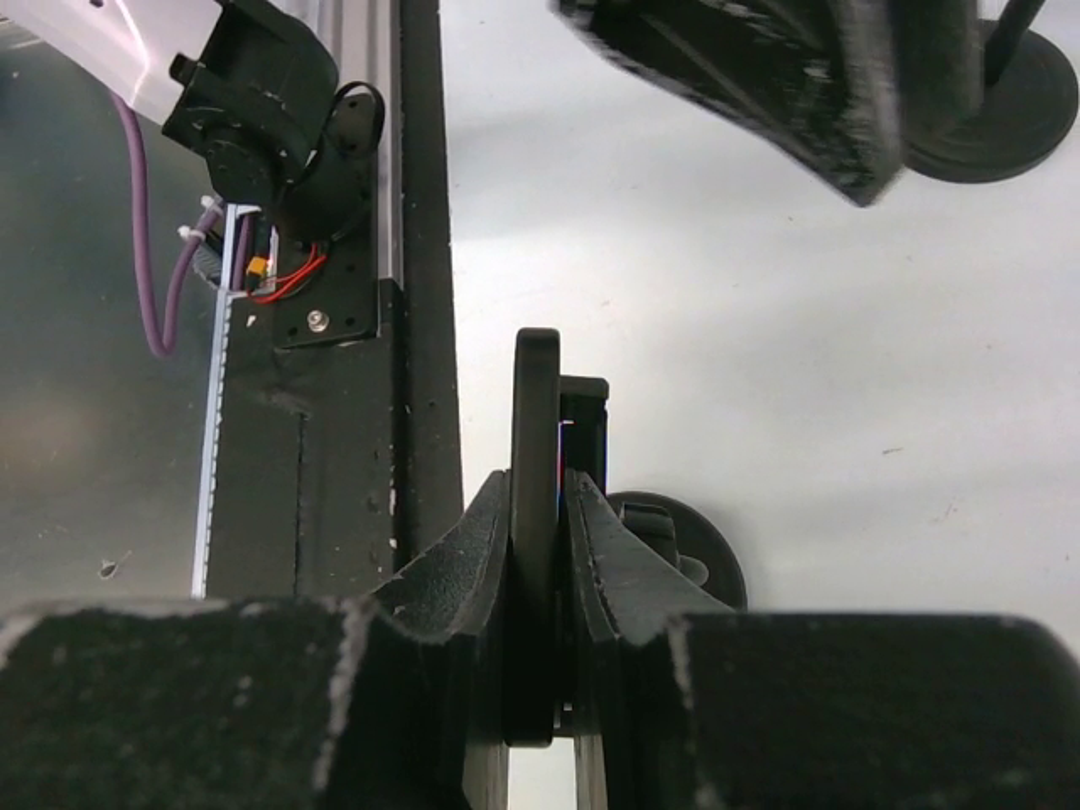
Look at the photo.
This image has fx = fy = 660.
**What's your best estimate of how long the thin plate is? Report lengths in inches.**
2.7 in.

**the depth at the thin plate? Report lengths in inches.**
4.6 in.

